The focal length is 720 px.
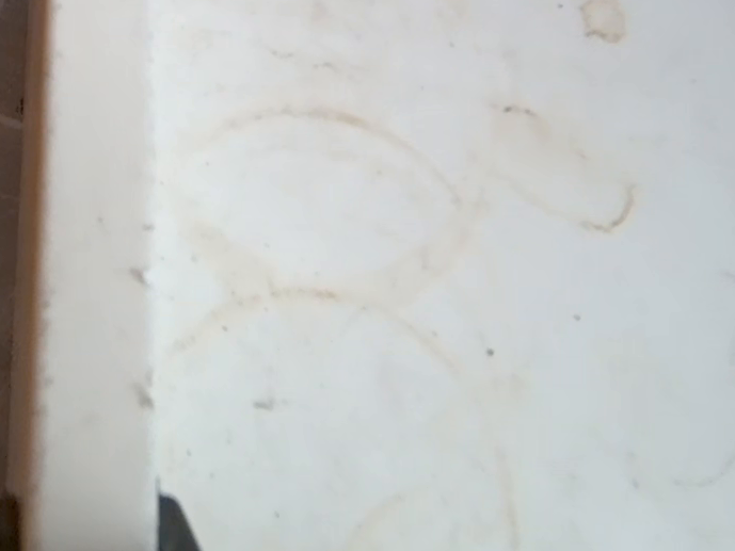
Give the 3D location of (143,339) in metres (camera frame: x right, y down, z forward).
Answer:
(-0.026, 0.008, 0.083)

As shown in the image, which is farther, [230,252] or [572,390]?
[572,390]

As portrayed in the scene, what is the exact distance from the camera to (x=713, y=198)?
0.165m

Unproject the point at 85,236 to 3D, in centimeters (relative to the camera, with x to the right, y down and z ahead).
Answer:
(-3.2, -0.4, 8.1)

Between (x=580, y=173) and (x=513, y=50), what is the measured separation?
24 millimetres

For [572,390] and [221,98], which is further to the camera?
[572,390]

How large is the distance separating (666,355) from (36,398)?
114mm

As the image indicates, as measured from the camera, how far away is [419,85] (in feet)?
0.451

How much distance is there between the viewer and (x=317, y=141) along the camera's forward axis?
0.126 meters

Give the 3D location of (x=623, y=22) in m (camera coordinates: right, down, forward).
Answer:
(0.047, -0.048, 0.162)

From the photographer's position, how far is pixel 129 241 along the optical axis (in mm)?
84

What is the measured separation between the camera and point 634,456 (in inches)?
5.83

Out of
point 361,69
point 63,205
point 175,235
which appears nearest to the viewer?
point 63,205

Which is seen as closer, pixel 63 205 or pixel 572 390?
pixel 63 205

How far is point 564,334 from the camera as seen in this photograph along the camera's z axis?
0.145m

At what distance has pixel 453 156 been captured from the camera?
139 millimetres

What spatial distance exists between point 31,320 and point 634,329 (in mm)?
108

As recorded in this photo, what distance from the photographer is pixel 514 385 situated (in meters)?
0.139

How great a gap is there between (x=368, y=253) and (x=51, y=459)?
6.7cm

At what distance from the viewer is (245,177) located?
0.119 meters

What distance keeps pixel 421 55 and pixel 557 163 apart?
30 mm

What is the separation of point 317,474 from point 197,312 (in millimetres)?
29

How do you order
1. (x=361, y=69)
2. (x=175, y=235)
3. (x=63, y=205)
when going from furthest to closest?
1. (x=361, y=69)
2. (x=175, y=235)
3. (x=63, y=205)
